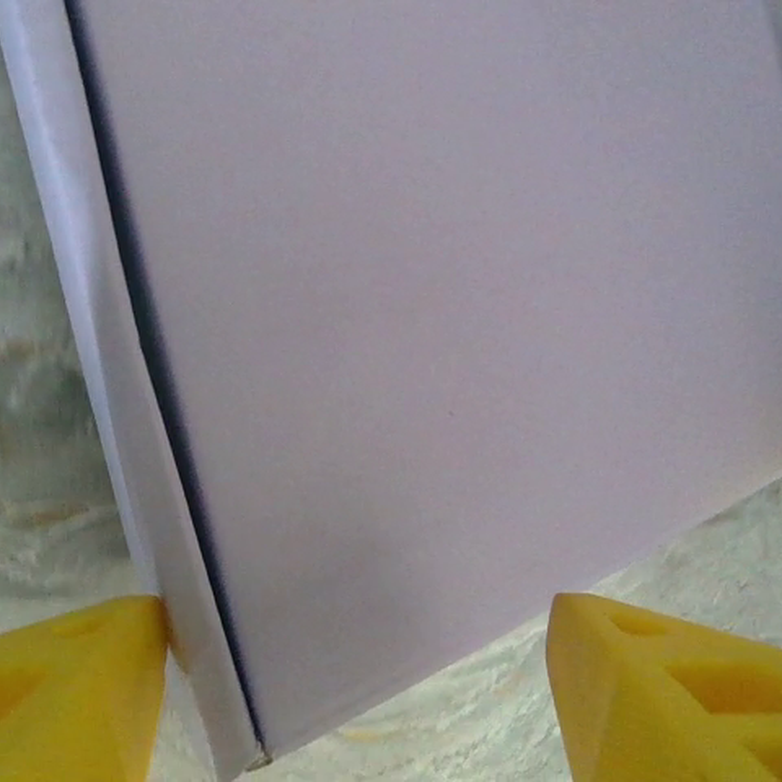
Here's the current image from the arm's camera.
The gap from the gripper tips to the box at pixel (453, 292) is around 6.0 cm.
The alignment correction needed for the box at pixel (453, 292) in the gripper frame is 1.7 cm to the right and 3.8 cm up.
